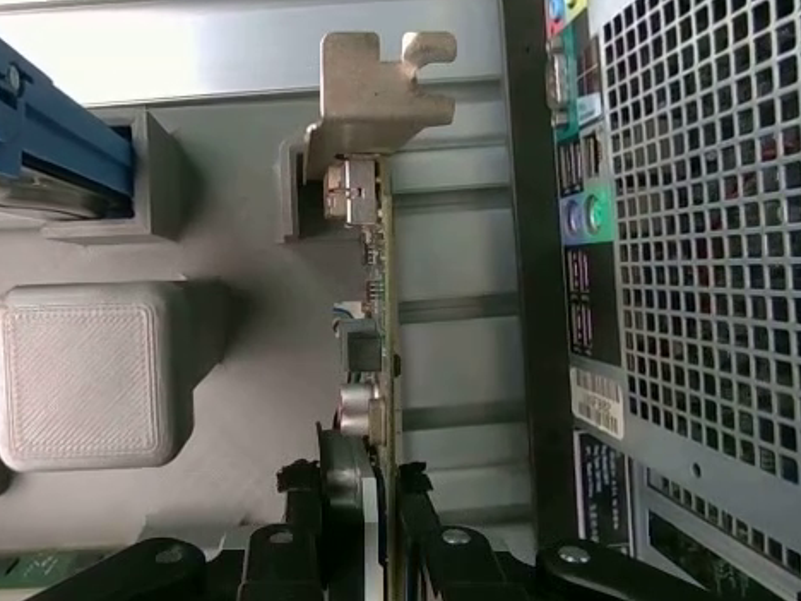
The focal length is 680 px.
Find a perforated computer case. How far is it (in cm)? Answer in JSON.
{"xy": [731, 208], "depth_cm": 14.2}
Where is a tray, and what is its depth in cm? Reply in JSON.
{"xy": [226, 432], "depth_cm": 24.5}
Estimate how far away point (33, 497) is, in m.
0.242
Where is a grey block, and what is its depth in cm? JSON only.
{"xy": [89, 368], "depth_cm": 10.2}
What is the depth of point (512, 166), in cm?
23.0
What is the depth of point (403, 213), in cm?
24.9
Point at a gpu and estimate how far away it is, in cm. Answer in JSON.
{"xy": [375, 380], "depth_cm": 15.5}
